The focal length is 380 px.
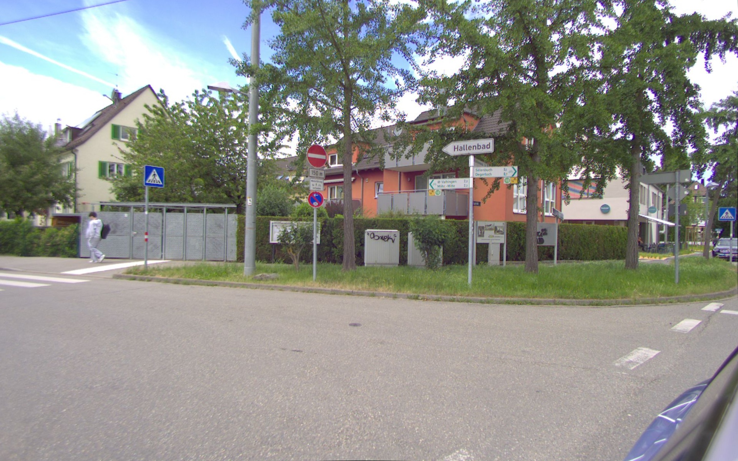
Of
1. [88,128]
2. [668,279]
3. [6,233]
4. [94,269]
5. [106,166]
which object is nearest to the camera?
[668,279]

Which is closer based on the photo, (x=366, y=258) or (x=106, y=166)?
(x=366, y=258)

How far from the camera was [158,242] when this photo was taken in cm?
1527

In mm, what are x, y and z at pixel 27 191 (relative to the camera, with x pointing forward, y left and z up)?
(24907, 21970, 2180)

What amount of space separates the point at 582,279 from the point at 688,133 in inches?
302

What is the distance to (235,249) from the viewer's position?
15183mm

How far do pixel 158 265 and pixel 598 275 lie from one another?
1403cm

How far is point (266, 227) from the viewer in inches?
595

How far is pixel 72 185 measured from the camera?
24957 millimetres

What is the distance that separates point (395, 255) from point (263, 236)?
5.55 meters

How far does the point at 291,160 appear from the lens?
10769 mm

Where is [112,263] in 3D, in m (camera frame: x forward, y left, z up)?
(13.97, 9.22, -1.31)

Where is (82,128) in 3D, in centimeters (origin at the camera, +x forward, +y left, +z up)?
(3325, 2449, 817)

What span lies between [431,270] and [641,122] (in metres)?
9.16

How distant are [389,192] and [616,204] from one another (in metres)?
21.4

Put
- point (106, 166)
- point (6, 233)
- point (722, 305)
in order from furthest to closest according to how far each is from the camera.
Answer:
point (106, 166)
point (6, 233)
point (722, 305)

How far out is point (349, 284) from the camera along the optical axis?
9.29m

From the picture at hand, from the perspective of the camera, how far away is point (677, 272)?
38.6ft

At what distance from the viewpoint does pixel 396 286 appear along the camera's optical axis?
893 centimetres

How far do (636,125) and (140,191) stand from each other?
1893 centimetres

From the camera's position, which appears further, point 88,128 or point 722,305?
point 88,128

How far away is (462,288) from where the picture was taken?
875 cm

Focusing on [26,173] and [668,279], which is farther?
[26,173]
